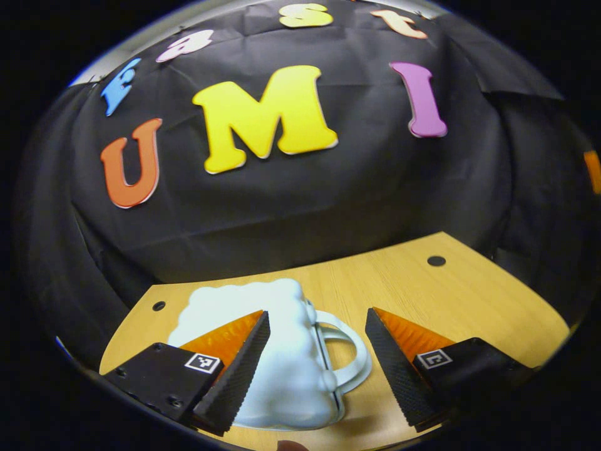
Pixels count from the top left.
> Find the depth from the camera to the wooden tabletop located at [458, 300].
Approximately 28 centimetres.
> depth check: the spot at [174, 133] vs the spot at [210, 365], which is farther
Probably the spot at [174, 133].
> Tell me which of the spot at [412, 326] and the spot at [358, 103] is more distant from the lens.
I'd go with the spot at [358, 103].
